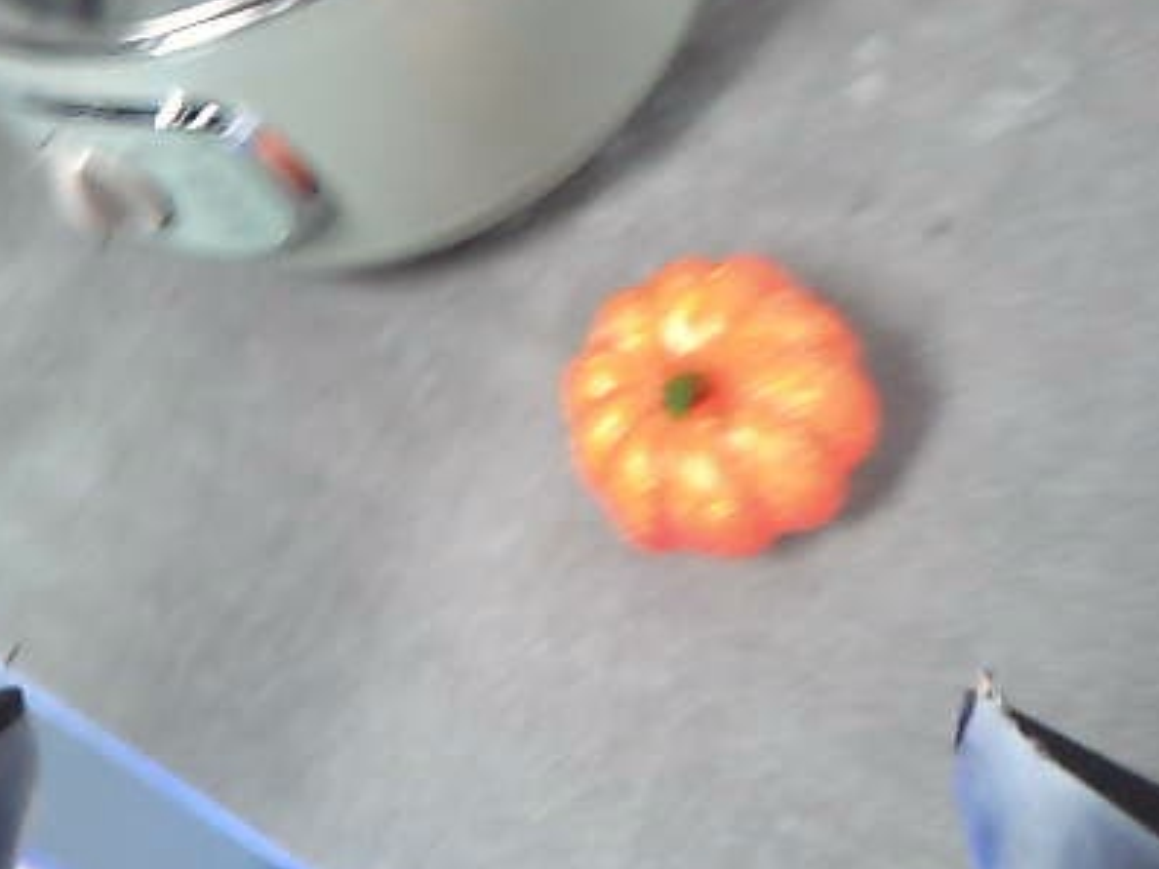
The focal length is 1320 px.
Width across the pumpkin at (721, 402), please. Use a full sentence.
Side to side, the width of the pumpkin at (721, 402) is about 0.079 m.
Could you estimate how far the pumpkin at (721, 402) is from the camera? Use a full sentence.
The pumpkin at (721, 402) lies at roughly 0.336 m from the camera.
